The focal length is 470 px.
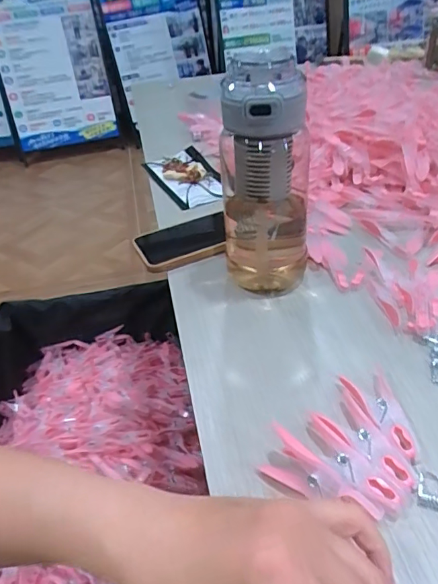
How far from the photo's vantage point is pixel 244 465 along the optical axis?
13.18 inches

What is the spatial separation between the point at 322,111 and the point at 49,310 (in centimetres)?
71.7

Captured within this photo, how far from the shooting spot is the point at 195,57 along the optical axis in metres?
2.469

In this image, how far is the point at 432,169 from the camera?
55.3 cm

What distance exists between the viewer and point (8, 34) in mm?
2307

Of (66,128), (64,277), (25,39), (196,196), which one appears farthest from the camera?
(66,128)

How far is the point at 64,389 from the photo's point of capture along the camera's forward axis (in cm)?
91.3

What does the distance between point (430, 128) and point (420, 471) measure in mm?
453

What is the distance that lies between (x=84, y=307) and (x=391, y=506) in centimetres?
90.2

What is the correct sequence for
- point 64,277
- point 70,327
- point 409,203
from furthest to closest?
point 64,277, point 70,327, point 409,203

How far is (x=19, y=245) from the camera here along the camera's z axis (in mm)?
2004

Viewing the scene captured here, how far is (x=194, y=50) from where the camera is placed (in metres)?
2.449

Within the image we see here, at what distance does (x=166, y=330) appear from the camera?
1.140m

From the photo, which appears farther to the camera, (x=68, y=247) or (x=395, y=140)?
(x=68, y=247)

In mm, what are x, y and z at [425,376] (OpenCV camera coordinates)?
(165, 67, 379)

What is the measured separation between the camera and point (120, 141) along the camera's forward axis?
2.560 m

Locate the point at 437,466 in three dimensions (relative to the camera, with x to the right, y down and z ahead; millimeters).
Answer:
(145, 116, 314)

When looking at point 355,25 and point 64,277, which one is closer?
point 64,277

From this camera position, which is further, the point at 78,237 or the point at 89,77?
the point at 89,77

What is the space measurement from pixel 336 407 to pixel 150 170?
19.22 inches

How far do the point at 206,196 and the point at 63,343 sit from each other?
0.642m

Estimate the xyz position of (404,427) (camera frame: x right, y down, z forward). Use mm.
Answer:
(131, 95, 333)

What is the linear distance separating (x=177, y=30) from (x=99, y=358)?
1.785m
